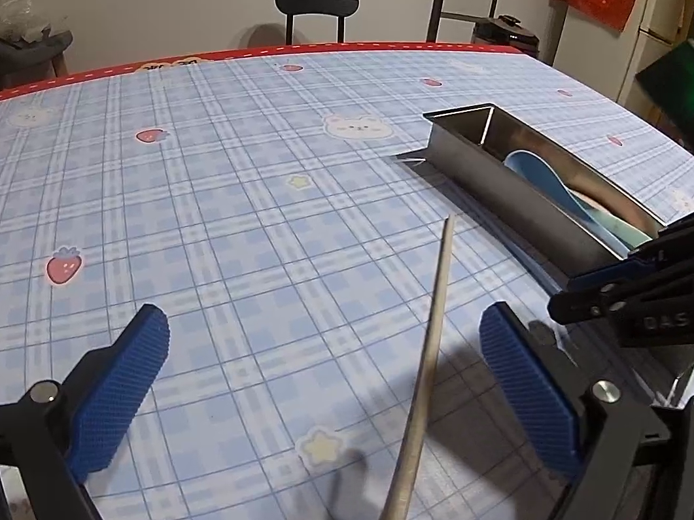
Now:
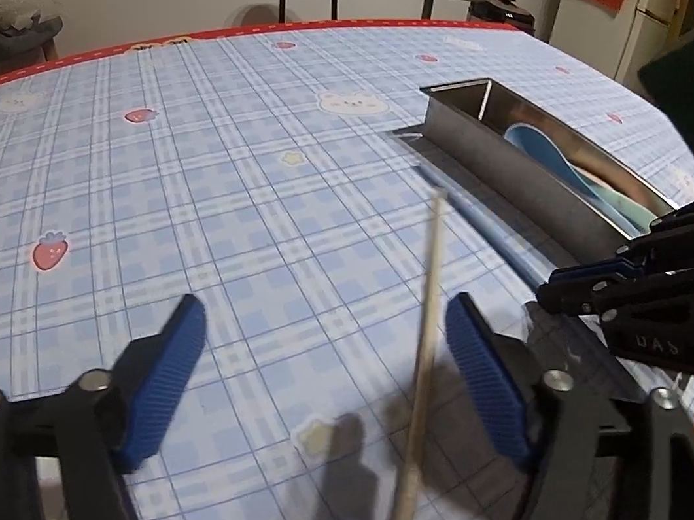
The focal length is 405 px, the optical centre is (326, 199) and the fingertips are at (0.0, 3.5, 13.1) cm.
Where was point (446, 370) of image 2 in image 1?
[444, 386]
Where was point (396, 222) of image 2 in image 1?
[398, 245]
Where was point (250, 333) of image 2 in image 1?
[258, 348]
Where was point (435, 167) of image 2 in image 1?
[437, 192]
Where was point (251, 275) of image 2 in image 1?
[259, 293]
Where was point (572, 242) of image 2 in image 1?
[569, 265]
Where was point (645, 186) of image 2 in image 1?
[642, 209]
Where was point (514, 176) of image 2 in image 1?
[513, 200]
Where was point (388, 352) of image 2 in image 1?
[389, 368]
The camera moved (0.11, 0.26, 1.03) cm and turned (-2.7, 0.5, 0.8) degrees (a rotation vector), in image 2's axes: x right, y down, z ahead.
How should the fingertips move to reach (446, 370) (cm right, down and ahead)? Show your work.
Same point in image 1: (444, 386)
Lens distortion: too large to triangulate
Depth by eye ≈ 16.5 cm
Right of the camera ≈ 5.4 cm
Down from the camera ≈ 7.7 cm
From the fingertips = (right, down, depth) − fingertips = (5.4, 7.7, 16.5) − (0.0, 3.5, 13.1) = (5.4, 4.2, 3.4) cm
Between the fingers? no
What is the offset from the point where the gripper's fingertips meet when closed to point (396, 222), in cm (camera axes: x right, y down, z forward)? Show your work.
Same point in image 1: (398, 245)
Lens distortion: small
Without the rotation = (398, 245) rotated by (2.7, -0.5, -0.8) degrees = (395, 225)
Shift in y = 225 − 222 = 3 px, too small to triangulate
Depth by eye ≈ 24.1 cm
Right of the camera = (x − centre x) × depth ÷ focal length = (396 − 326) × 24.1 ÷ 405 = 4.2 cm
Down from the camera = (y − centre y) × depth ÷ focal length = (222 − 199) × 24.1 ÷ 405 = 1.4 cm
From the fingertips = (right, down, depth) − fingertips = (4.2, 1.4, 24.1) − (0.0, 3.5, 13.1) = (4.2, -2.1, 11.0) cm
Between the fingers? no
